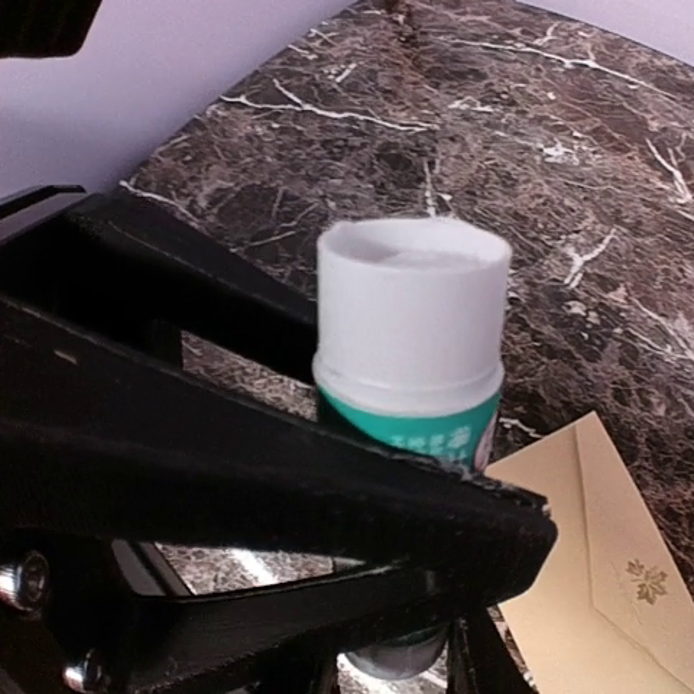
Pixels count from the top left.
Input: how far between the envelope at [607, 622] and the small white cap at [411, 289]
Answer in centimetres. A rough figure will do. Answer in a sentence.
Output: The real-world distance between the envelope at [607, 622] and the small white cap at [411, 289] is approximately 29 cm.
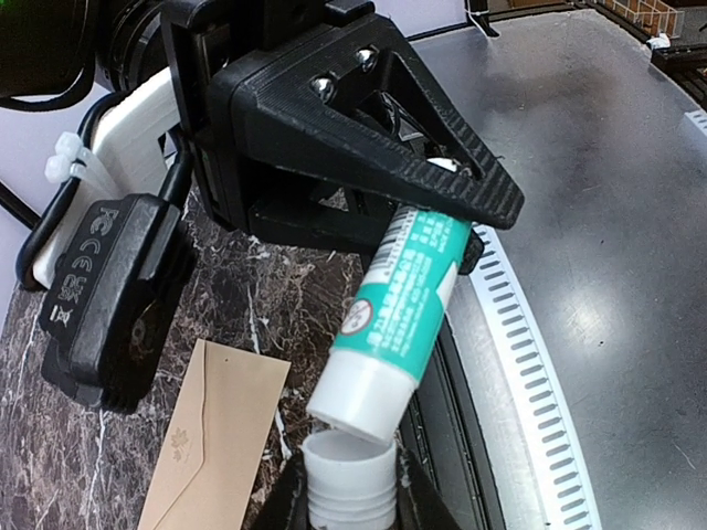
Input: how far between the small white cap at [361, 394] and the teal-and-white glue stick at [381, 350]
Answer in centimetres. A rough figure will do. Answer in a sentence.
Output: The real-world distance between the small white cap at [361, 394] and the teal-and-white glue stick at [381, 350] is approximately 1 cm.
